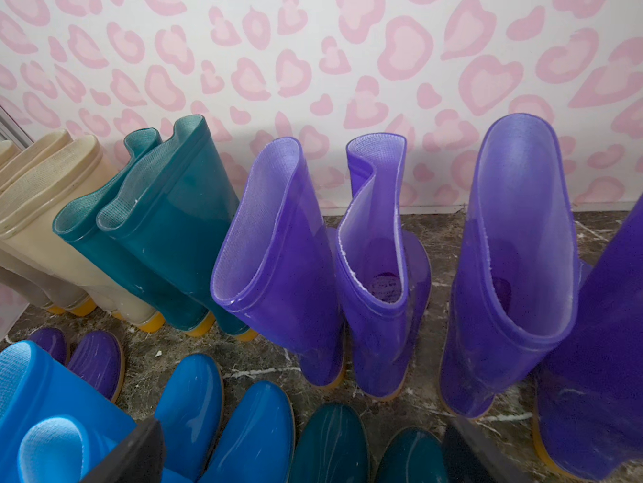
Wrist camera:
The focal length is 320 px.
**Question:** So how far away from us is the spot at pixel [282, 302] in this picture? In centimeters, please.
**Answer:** 24.2 cm

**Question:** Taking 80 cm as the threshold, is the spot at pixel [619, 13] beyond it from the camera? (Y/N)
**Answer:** N

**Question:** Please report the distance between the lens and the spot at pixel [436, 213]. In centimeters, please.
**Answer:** 57.8 cm

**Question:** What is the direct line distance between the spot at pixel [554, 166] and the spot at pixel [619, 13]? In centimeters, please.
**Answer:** 30.1 cm

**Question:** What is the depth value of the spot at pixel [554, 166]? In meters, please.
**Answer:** 0.222 m

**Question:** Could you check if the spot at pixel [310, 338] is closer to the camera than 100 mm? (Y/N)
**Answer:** N

